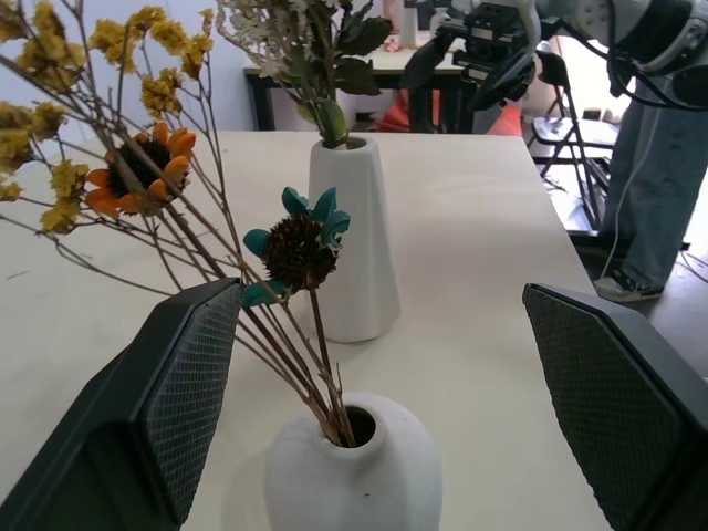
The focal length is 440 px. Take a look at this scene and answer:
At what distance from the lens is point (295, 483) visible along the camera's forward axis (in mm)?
172

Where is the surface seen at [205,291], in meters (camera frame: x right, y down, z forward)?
(-0.030, 0.004, 0.089)

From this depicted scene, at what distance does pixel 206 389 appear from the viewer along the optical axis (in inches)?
3.12

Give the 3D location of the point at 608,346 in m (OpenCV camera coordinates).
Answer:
(0.042, 0.013, 0.071)

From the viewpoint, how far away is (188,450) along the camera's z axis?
0.071 metres

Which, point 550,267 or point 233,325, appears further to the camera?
point 550,267

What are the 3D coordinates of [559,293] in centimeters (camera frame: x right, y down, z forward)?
(4.3, 0.5, 9.2)

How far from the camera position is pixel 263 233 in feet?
0.517

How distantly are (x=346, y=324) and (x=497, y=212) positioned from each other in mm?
275

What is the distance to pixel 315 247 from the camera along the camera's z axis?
15.4cm

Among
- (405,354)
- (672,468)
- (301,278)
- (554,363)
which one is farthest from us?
(405,354)

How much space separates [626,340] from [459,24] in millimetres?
368

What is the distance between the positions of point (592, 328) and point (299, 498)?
0.137 m

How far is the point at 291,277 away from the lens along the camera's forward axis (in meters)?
0.155

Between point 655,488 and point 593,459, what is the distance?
0.55 inches

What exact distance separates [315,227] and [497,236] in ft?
1.171

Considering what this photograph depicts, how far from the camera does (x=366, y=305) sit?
0.323 meters

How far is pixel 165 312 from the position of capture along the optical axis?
0.076 meters

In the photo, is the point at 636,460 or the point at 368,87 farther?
the point at 368,87

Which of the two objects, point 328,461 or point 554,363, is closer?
point 554,363

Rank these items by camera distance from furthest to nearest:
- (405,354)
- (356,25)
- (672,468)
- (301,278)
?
1. (405,354)
2. (356,25)
3. (301,278)
4. (672,468)

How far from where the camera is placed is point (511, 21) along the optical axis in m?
0.339

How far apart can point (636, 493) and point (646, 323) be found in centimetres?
2.7
